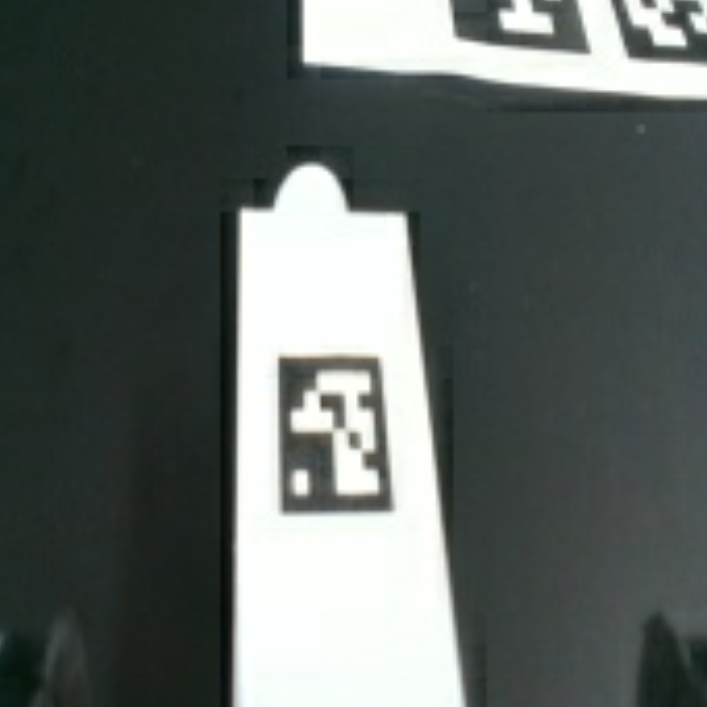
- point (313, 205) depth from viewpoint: 0.157m
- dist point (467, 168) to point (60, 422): 0.122m
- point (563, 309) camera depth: 0.184m
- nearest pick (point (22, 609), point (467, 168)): point (22, 609)
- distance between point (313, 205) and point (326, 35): 0.073m
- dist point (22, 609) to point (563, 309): 0.141m
